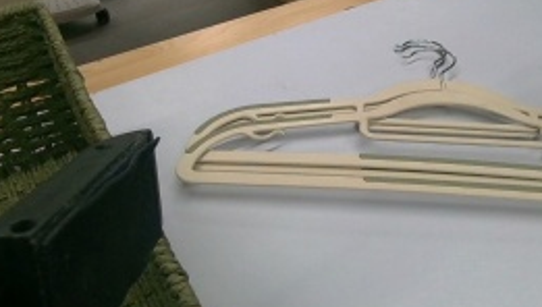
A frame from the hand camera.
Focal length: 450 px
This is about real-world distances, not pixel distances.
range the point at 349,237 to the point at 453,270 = 7 cm
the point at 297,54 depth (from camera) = 47 cm
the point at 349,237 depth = 30 cm
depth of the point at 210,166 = 35 cm
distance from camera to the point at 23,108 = 34 cm
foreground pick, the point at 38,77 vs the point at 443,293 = The point at 443,293
